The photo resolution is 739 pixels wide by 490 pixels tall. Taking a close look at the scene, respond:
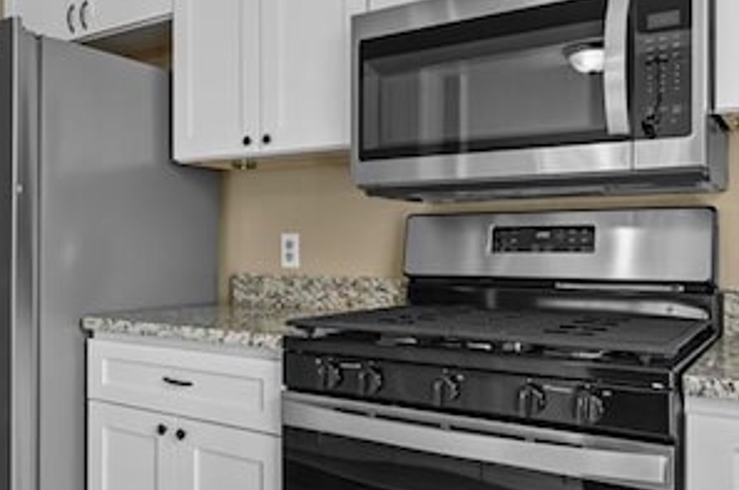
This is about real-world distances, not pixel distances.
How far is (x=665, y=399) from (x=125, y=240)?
160 cm

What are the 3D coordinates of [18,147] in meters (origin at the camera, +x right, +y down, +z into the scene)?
(-0.96, -0.27, 2.04)

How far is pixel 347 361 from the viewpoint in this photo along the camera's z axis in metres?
1.67

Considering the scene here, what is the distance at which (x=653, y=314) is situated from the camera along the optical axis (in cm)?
187

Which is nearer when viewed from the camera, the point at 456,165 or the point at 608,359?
the point at 608,359

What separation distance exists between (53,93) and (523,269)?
1379 millimetres

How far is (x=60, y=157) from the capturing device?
2130 mm

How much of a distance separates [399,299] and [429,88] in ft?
2.20

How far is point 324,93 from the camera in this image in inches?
84.0

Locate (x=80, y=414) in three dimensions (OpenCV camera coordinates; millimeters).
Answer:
(-853, 497, 2222)

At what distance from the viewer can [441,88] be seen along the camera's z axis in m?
1.89

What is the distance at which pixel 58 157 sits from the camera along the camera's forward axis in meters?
2.12

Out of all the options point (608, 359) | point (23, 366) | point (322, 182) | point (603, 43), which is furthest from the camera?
point (322, 182)

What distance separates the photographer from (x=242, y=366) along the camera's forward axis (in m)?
1.89

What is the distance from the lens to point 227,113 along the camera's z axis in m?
2.30

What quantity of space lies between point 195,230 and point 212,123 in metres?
0.42

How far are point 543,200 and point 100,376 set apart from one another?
133 centimetres

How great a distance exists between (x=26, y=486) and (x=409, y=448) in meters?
1.18

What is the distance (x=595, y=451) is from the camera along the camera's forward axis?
4.55 feet

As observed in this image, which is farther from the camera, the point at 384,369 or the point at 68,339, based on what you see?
the point at 68,339

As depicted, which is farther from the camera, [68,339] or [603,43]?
[68,339]

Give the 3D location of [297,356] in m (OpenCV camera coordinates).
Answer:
(-0.17, 0.25, 1.75)

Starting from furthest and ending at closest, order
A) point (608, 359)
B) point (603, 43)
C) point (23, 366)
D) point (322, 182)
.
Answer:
1. point (322, 182)
2. point (23, 366)
3. point (603, 43)
4. point (608, 359)
